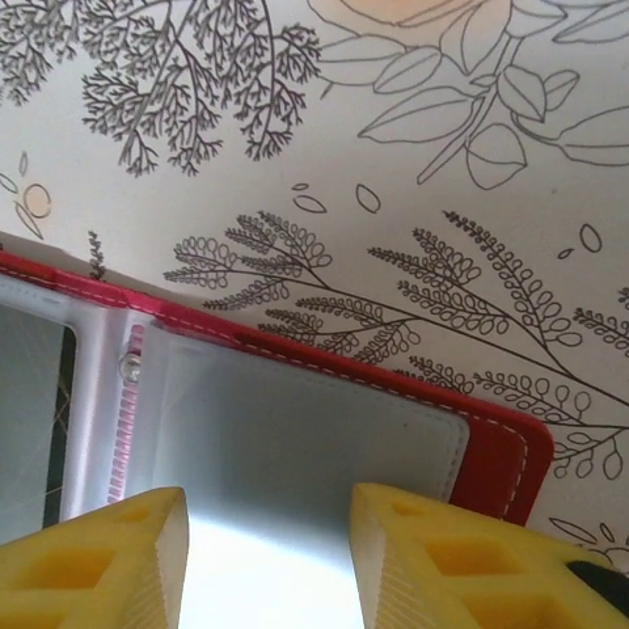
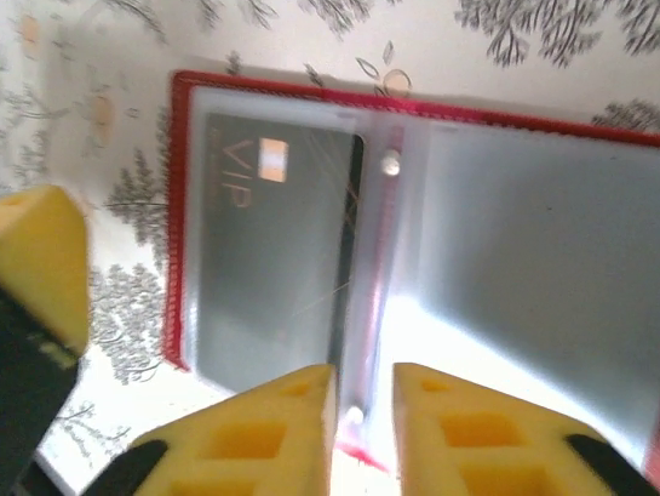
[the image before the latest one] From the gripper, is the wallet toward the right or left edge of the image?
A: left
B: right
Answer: A
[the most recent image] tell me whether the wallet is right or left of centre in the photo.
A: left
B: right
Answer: B
